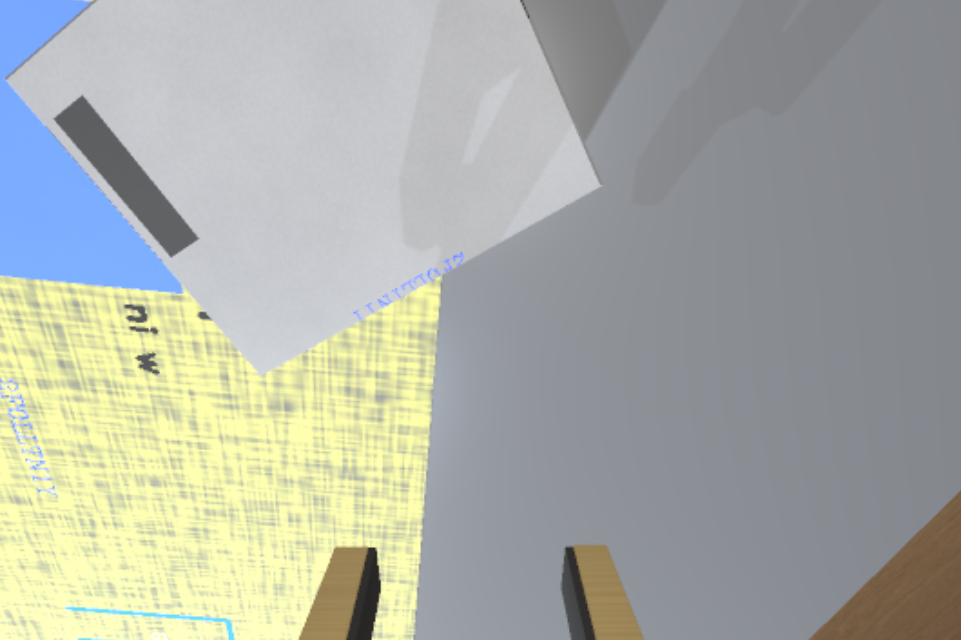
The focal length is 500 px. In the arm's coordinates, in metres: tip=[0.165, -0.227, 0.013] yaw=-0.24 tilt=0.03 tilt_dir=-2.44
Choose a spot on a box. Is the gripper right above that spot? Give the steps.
Box: pixel (312, 116)
Going straight down, the gripper lands at: (474, 358)
Gap right in the image ≈ -0.038 m
Gap up in the image ≈ 0.088 m
Image right, in the arm's axes = (cos(yaw), sin(yaw)) = (cos(-0.24), sin(-0.24)) = (0.971, -0.238)
Image up, in the arm's axes = (-sin(yaw), cos(yaw)) = (0.238, 0.971)
Move = gap right × image right + gap up × image up = -0.038 × (0.971, -0.238) + 0.088 × (0.238, 0.971) = (-0.016, 0.094) m
New position = tip + move = (0.165, -0.227) + (-0.016, 0.094) = (0.149, -0.133) m
Distance to move = √((-0.016)² + 0.094²) = 0.095 m
Lined up (within 0.02 m)? 0.095 ≥ 0.02, so no
